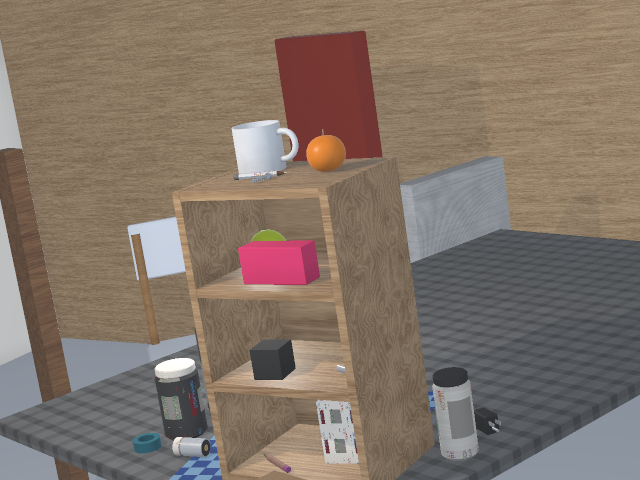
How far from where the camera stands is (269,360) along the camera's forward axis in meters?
2.009

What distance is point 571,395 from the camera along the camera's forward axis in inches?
88.19

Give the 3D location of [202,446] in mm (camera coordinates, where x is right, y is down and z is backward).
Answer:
(-209, 367, -2194)

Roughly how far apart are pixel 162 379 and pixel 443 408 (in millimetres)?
563

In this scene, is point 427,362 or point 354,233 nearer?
point 354,233

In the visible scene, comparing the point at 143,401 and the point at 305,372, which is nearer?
the point at 305,372

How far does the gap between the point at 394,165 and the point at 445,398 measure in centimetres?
38.7

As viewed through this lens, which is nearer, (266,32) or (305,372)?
(305,372)

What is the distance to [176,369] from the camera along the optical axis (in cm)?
227.7

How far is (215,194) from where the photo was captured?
193.7 centimetres

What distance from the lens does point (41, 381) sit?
3.620 m

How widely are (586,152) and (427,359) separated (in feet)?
6.054

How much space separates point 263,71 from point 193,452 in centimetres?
282.5

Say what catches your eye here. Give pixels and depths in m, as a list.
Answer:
- mug (262, 146): 2.017 m

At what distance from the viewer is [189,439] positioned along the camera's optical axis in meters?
2.211

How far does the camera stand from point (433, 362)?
252.7cm

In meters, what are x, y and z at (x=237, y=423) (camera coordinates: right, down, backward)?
(-0.141, 0.313, -2.104)

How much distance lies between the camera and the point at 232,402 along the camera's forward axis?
2092 mm
